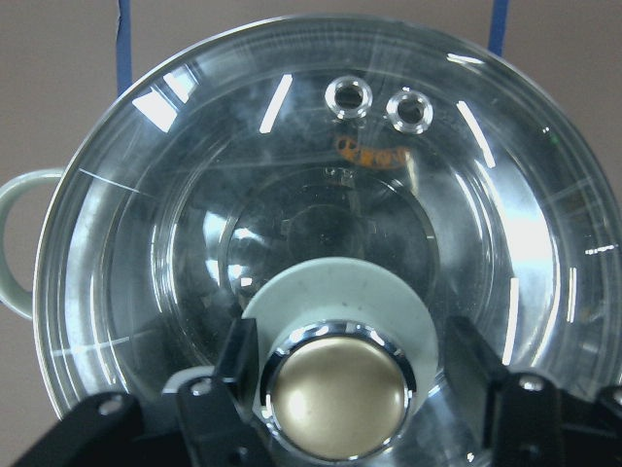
**Tell me the distance from the viewpoint to point [124, 125].
A: 176 millimetres
B: 623 millimetres
C: 331 millimetres**
A: 176 millimetres

**Give the depth of point [170, 97] relative to the camera.
A: 643 millimetres
B: 339 millimetres
C: 179 millimetres**
C: 179 millimetres

**Tell me the distance from the camera to point [495, 383].
A: 168 millimetres
B: 71 millimetres
C: 109 millimetres
D: 46 millimetres**
C: 109 millimetres

**Of point [21, 98] and point [503, 210], which sits deeper in the scene?
A: point [503, 210]
B: point [21, 98]**
B: point [21, 98]

